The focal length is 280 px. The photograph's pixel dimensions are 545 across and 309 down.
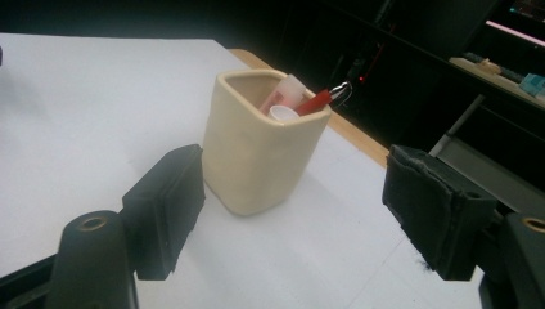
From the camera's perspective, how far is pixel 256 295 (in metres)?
0.207

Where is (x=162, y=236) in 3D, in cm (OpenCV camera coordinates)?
(-2.7, 2.0, 6.8)

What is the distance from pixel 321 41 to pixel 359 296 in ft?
4.497

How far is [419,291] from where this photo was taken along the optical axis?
0.831 feet

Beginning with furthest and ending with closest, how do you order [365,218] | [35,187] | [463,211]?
[365,218]
[35,187]
[463,211]

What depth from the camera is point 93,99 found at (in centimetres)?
32.6

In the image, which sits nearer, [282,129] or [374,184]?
[282,129]

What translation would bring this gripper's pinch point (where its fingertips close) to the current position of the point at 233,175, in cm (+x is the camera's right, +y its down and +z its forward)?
(-4.1, 1.1, 11.8)

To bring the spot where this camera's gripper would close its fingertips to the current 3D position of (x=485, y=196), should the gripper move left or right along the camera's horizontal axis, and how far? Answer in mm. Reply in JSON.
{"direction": "right", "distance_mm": 42}

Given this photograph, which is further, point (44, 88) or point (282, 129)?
point (44, 88)

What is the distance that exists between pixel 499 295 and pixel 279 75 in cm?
23.3

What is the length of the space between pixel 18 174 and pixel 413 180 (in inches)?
11.22

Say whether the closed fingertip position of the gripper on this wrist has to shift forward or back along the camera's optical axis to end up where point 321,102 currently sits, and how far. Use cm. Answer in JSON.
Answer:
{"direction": "forward", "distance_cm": 11.9}

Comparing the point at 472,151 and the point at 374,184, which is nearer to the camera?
the point at 374,184

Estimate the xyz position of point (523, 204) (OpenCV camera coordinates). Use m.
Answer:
(1.188, 0.235, 1.309)

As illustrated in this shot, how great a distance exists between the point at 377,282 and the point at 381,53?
1.785 m

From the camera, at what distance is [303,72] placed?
147.3 cm

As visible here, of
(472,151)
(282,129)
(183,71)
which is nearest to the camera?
(282,129)

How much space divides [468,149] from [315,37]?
95.1 centimetres

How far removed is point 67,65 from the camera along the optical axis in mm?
364

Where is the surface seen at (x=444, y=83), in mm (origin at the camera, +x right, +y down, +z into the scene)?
(850, -352, 1372)

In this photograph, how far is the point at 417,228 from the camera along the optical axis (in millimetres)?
84

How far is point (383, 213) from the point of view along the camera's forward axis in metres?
0.324

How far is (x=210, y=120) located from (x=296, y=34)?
4.211ft

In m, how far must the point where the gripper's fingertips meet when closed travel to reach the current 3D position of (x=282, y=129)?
0.087

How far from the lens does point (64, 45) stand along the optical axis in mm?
399

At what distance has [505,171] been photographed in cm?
132.1
